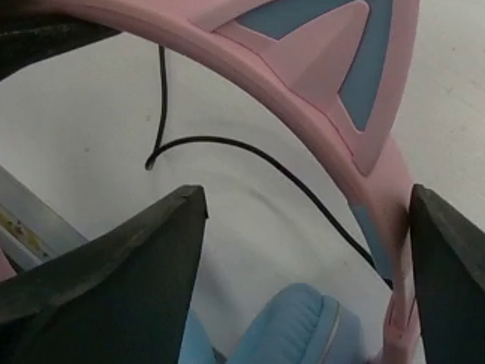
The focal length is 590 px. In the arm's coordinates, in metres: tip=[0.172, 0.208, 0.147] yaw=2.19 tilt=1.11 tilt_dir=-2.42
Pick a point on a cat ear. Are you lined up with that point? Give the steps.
Cat ear: pixel (330, 54)
Where the gripper would land if it went straight down: (373, 230)
Offset right in the image ~ 0.013 m, ignoring height (the point only appears left of the landing spot because of the viewpoint)
Offset up in the image ~ 0.028 m
Image right, in the arm's axes = (cos(yaw), sin(yaw)) = (cos(2.19), sin(2.19)) = (-0.580, 0.814)
Image up, in the arm's axes = (-sin(yaw), cos(yaw)) = (-0.814, -0.580)
Move = offset right * image right + offset up * image up = 0.013 * (-0.580, 0.814) + 0.028 * (-0.814, -0.580) = (-0.030, -0.006) m
New position = tip + move = (0.172, 0.208) + (-0.030, -0.006) = (0.142, 0.202) m
Distance to move = sqrt((-0.030)**2 + (-0.006)**2) = 0.031 m
Lined up (within 0.02 m)? 0.031 >= 0.02, so no
